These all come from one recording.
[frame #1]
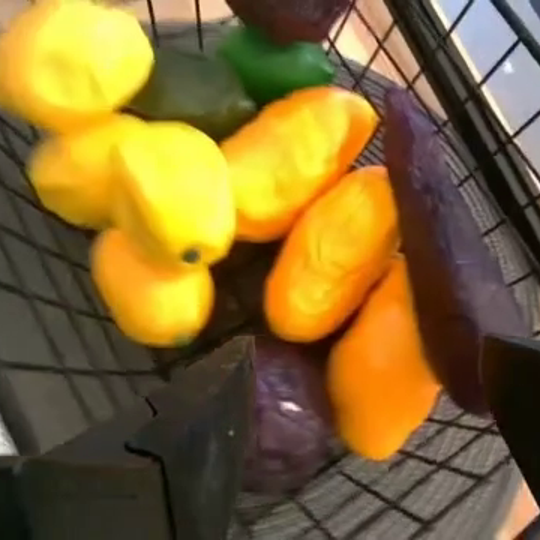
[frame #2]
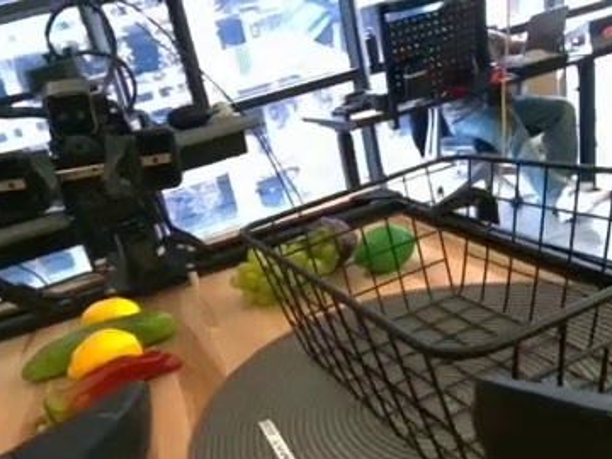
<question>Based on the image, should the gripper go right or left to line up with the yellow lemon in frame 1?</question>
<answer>left</answer>
